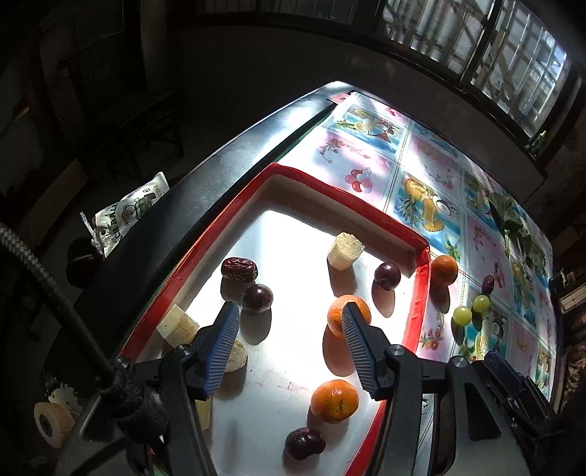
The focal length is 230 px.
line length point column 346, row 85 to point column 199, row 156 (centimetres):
113.4
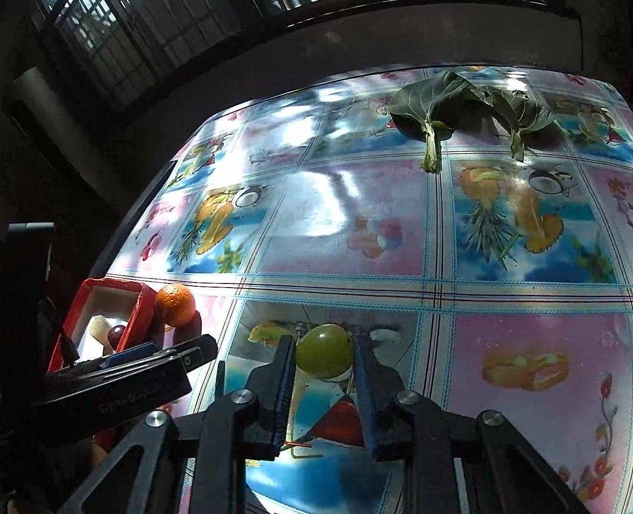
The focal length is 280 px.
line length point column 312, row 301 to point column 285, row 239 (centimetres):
6.7
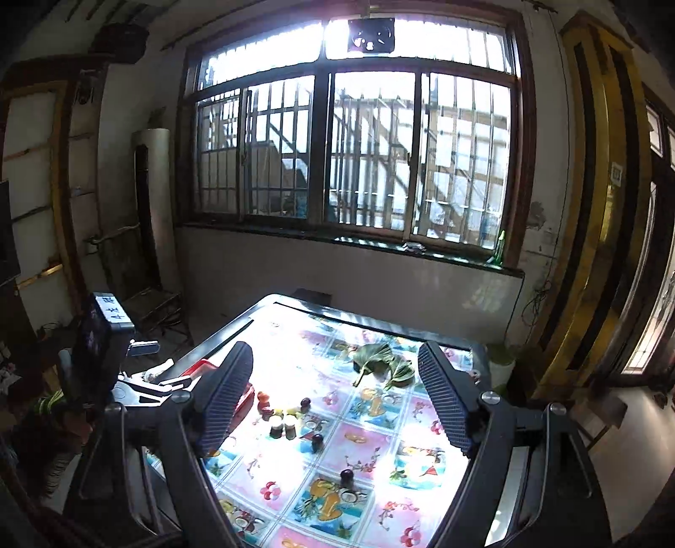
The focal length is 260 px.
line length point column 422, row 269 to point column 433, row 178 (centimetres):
56.1
